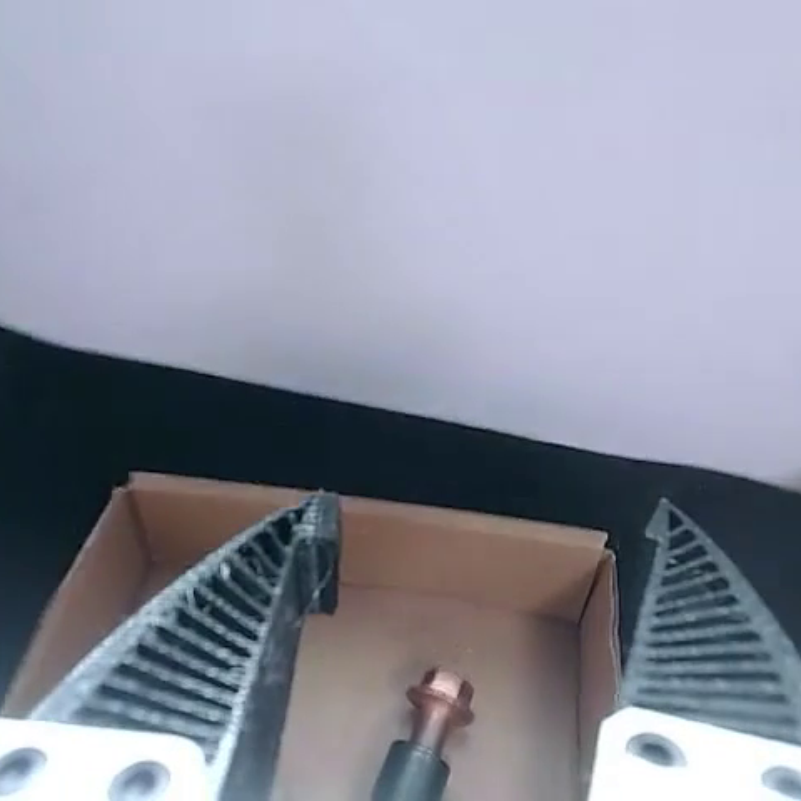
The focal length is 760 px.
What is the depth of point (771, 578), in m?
0.26
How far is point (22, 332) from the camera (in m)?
0.35
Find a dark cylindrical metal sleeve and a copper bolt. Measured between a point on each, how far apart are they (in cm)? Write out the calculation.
Dark cylindrical metal sleeve: pixel (414, 775), depth: about 20.3 cm
Copper bolt: pixel (439, 700), depth: about 21.9 cm
Gap in the image plane: about 1.6 cm
Depth gap = 21.9 - 20.3 = 1.6 cm
Distance = sqrt(gap in the image plane^2 + depth gap^2) = sqrt(1.6^2 + 1.6^2) = 2.3 cm
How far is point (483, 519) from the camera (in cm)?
23.4
